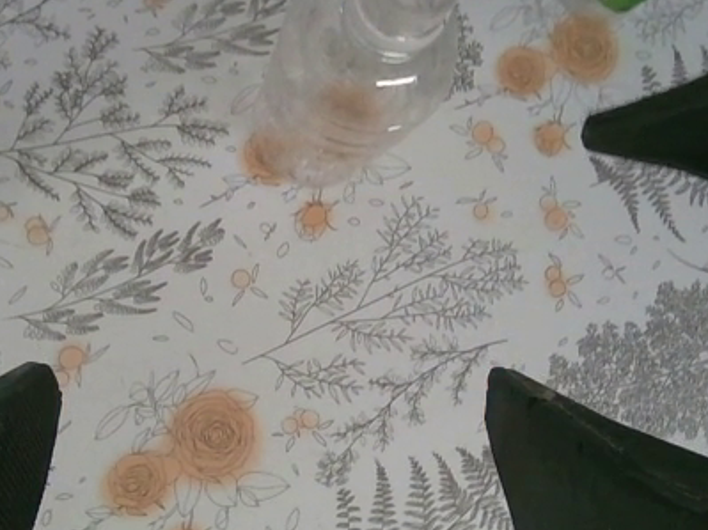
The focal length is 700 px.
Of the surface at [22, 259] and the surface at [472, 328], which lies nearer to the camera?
the surface at [22, 259]

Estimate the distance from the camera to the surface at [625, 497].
about 9.1 cm

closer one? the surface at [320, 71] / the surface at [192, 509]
the surface at [320, 71]

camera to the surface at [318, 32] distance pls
about 23.6 cm

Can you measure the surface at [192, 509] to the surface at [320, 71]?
about 21.2 cm

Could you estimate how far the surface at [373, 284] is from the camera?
about 36.0 cm

